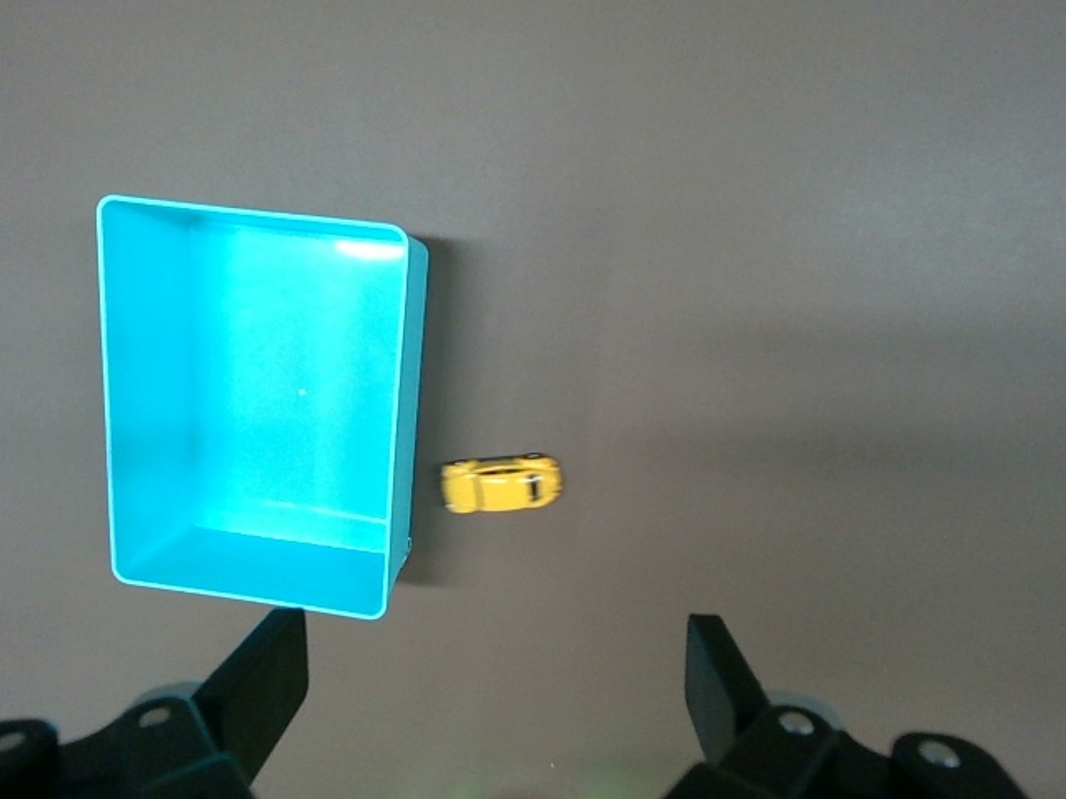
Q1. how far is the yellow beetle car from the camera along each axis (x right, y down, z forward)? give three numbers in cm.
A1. (-1.9, 6.8, 58.7)

